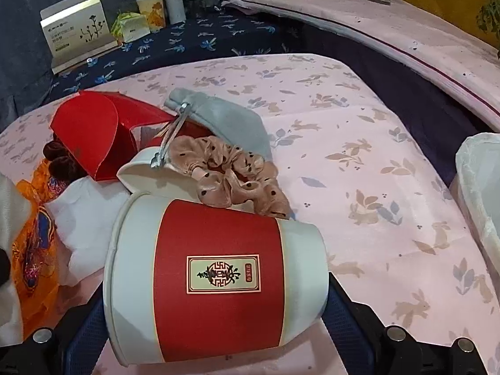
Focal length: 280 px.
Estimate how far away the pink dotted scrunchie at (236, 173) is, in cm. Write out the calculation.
Physical size ≈ 6.9 cm
Edge pixels: (168, 163), (278, 182)
Size in pixels = √((278 - 168)² + (182 - 163)²) = 112 px
Depth = focal length · physical size / size in pixels = 280 · 6.9 / 112 = 17.2 cm
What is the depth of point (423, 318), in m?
0.128
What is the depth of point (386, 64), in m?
0.497
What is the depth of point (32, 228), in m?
0.201
